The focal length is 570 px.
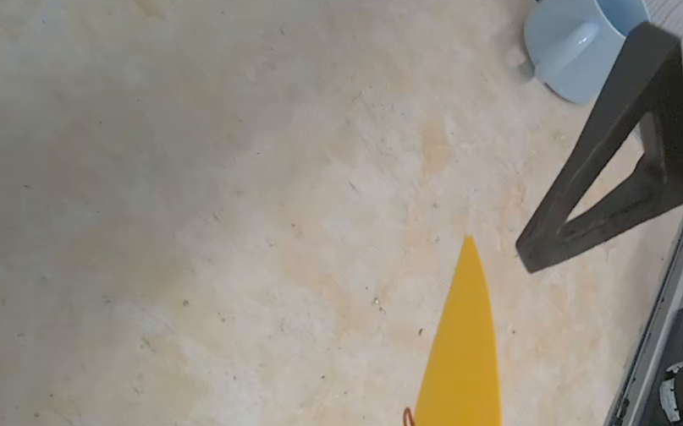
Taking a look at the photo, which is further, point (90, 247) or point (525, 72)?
point (525, 72)

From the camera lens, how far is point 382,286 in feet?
1.25

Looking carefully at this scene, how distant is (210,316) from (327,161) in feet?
0.43

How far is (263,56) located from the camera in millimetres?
418

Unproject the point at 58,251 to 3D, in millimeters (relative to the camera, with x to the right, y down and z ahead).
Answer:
(-132, 21, 316)

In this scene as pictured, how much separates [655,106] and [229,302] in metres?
0.25

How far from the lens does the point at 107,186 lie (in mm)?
339

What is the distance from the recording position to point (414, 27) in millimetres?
499

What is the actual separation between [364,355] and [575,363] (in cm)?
19.4

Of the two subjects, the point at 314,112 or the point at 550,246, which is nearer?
the point at 550,246

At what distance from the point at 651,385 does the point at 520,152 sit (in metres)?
0.23

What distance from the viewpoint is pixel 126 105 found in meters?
0.36

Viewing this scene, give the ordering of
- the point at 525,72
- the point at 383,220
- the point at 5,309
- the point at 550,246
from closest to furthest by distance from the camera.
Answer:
1. the point at 550,246
2. the point at 5,309
3. the point at 383,220
4. the point at 525,72

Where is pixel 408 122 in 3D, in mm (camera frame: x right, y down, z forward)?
(56, -63, 453)

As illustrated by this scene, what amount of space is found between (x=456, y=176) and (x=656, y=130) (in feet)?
0.94

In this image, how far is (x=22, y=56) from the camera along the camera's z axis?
351 mm

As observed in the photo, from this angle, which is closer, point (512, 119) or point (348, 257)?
point (348, 257)

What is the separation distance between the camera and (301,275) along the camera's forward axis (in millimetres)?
361

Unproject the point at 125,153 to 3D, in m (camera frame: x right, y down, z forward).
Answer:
(-0.111, -0.027, 0.351)

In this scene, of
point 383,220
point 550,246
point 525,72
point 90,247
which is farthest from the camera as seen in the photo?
point 525,72

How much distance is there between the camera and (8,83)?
343 millimetres

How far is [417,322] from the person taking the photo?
381 mm

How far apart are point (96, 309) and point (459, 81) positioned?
329mm
